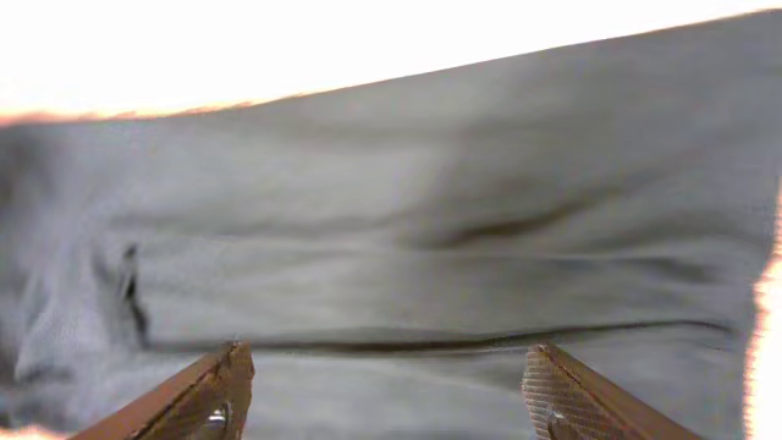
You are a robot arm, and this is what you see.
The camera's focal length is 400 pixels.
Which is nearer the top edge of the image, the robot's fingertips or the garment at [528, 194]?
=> The garment at [528, 194].
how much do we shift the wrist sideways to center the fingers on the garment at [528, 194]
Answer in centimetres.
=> Right 7.4 cm.
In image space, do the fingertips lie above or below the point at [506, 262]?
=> Below.
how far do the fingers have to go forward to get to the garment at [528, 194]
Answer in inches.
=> 5.0 in.
